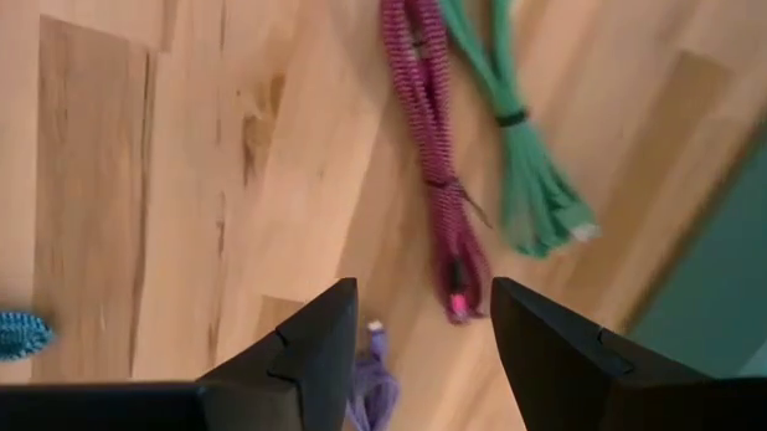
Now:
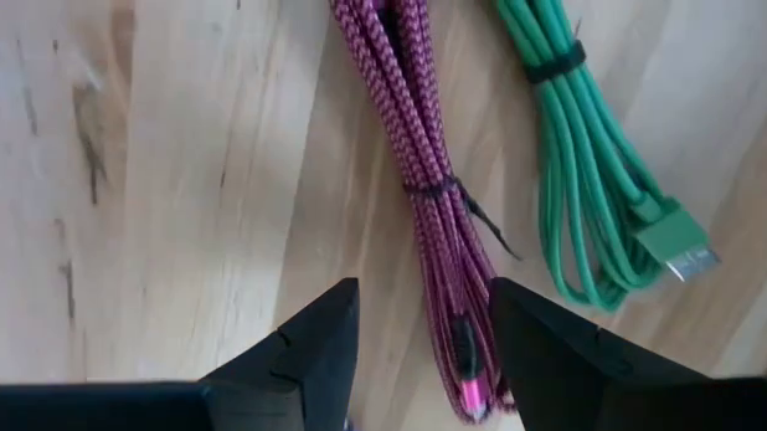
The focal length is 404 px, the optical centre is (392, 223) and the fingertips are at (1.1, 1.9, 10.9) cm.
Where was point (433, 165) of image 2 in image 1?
[445, 171]
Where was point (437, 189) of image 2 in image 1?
[446, 184]
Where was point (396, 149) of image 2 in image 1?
[423, 159]
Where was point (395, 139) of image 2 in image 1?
[424, 154]
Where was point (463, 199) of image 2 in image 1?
[460, 190]
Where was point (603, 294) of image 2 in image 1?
[538, 250]
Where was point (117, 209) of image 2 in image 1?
[257, 188]
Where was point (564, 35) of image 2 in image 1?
[520, 102]
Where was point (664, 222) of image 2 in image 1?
[571, 207]
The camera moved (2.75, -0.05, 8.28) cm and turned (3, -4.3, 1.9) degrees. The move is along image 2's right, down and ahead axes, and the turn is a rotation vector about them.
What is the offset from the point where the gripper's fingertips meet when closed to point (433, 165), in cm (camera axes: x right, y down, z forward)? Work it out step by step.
Match in image 1: (445, 171)
Lens distortion: small
Corrected for the turn = (445, 171) rotated by (-3, 4.3, -1.9) degrees = (474, 190)
Parallax in x = 474 - 433 = 41 px
Pixels from centre = 474 - 392 = 82 px
Depth = (focal length * move right - pixels from centre * move ahead) / parallax = (404 * 2.75 - 82 * 8.28) / 41 = (1111 - 678.96) / 41 = 432.04 / 41 = 10.5 cm
Right of the camera = (x - centre x) * depth / focal length = (433 - 392) * 10.5 / 404 = 1.1 cm
Down from the camera = (y - centre y) * depth / focal length = (165 - 223) * 10.5 / 404 = -1.5 cm
From the fingertips = (right, down, depth) - fingertips = (1.1, -1.5, 10.5) - (1.1, 1.9, 10.9) = (0.0, -3.4, -0.4) cm
If I closed now, would that point be between the fingertips? no
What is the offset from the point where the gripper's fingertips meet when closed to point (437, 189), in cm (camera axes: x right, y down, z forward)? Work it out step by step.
Match in image 1: (446, 184)
Lens distortion: small
Corrected for the turn = (446, 184) rotated by (-3, 4.3, -1.9) degrees = (476, 203)
Parallax in x = 476 - 437 = 39 px
Pixels from centre = 476 - 392 = 84 px
Depth = (focal length * move right - pixels from centre * move ahead) / parallax = (404 * 2.75 - 84 * 8.28) / 39 = (1111 - 695.52) / 39 = 415.48 / 39 = 10.7 cm
Right of the camera = (x - centre x) * depth / focal length = (437 - 392) * 10.7 / 404 = 1.2 cm
Down from the camera = (y - centre y) * depth / focal length = (189 - 223) * 10.7 / 404 = -0.9 cm
From the fingertips = (right, down, depth) - fingertips = (1.2, -0.9, 10.7) - (1.1, 1.9, 10.9) = (0.1, -2.8, -0.2) cm
If I closed now, would that point be between the fingertips? no
